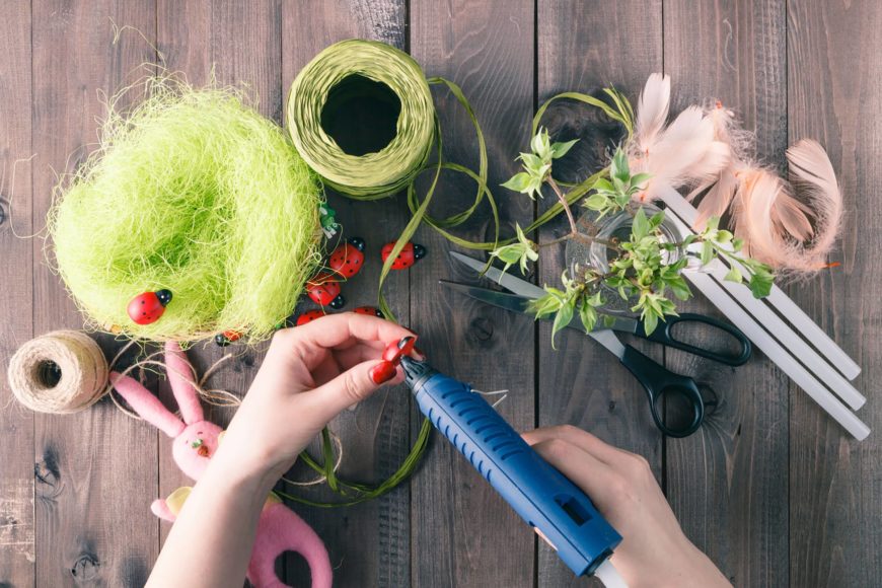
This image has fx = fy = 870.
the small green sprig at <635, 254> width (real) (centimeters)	11.0
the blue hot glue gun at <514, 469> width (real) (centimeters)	3.2
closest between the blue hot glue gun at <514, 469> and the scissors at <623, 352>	blue hot glue gun
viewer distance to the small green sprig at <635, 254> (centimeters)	48.6
